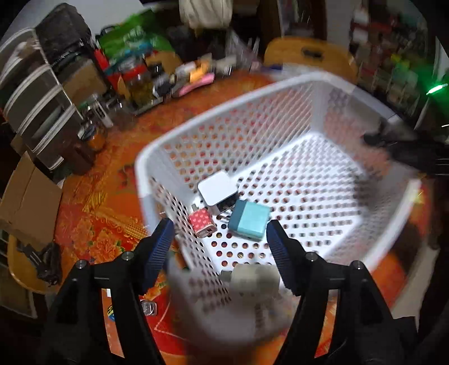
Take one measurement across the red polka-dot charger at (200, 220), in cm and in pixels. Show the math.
Real size ≈ 4.0 cm
Edges: (195, 210), (209, 235)
Size in pixels = √((209 - 195)² + (235 - 210)²) = 29 px
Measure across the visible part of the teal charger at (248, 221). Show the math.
Real size ≈ 4.7 cm
Edges: (243, 237), (254, 202)
Size in pixels = √((254 - 243)² + (237 - 202)²) = 37 px
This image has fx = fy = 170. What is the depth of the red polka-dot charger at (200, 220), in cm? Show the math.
Depth = focal length · real size / size in pixels = 170 · 4.0 / 29 = 23.4 cm
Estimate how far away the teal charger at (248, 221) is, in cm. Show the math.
Depth = focal length · real size / size in pixels = 170 · 4.7 / 37 = 21.6 cm
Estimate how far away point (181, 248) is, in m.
0.147
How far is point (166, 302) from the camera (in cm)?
19.6
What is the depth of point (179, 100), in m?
0.514
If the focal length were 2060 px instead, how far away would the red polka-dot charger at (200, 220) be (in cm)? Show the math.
Depth = focal length · real size / size in pixels = 2060 · 4.0 / 29 = 284.1 cm
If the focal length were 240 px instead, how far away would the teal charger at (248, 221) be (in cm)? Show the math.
Depth = focal length · real size / size in pixels = 240 · 4.7 / 37 = 30.5 cm
